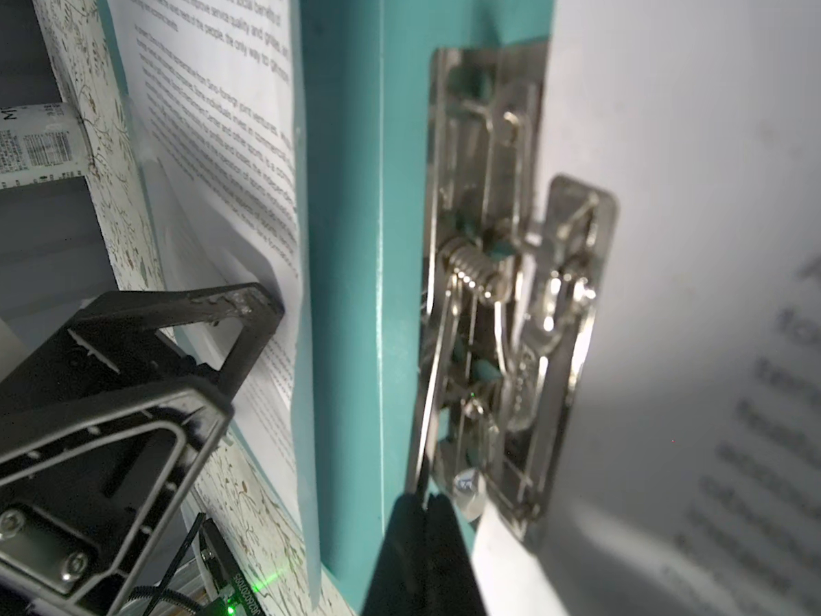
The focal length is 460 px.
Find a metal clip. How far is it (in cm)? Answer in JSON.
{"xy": [512, 285], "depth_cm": 7.4}
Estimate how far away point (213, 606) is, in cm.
39.8
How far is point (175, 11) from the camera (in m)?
0.150
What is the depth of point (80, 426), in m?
0.122
